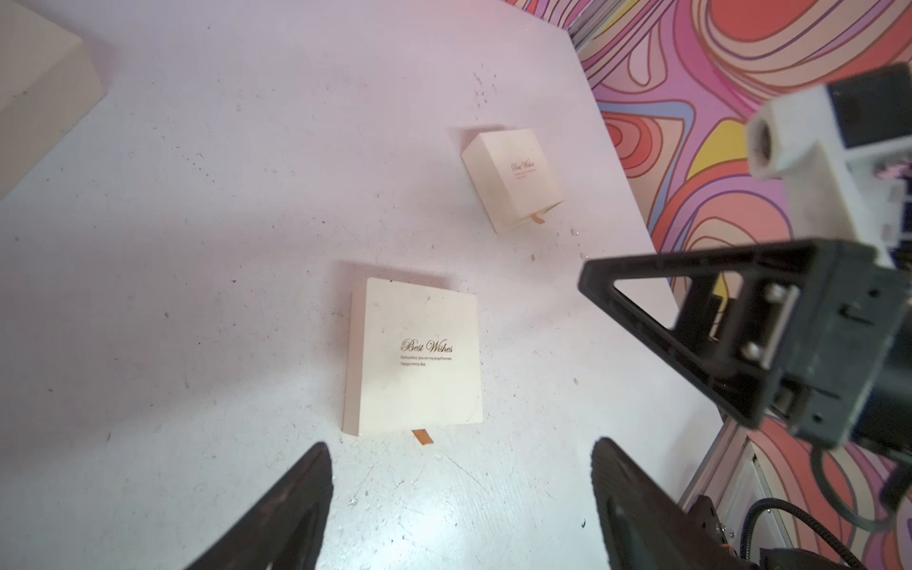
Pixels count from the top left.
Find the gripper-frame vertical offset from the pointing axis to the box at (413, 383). Down 2.5 inches.
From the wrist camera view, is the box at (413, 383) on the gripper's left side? yes
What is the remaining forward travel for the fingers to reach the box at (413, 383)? 3.8 inches.
